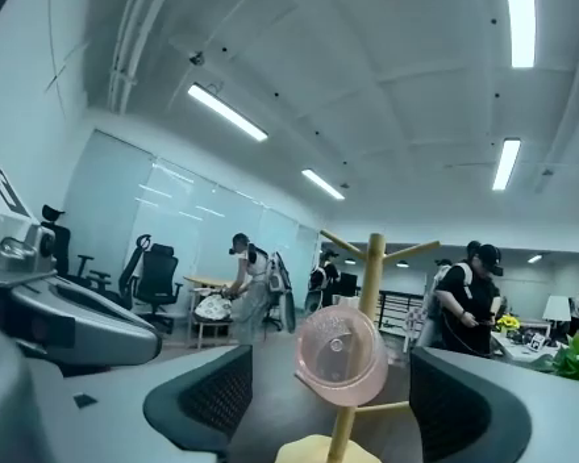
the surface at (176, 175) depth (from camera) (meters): 3.122
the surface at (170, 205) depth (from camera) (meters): 3.062
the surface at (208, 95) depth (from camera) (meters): 2.143
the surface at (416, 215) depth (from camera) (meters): 3.837
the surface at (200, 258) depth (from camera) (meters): 3.352
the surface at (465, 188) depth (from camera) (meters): 3.149
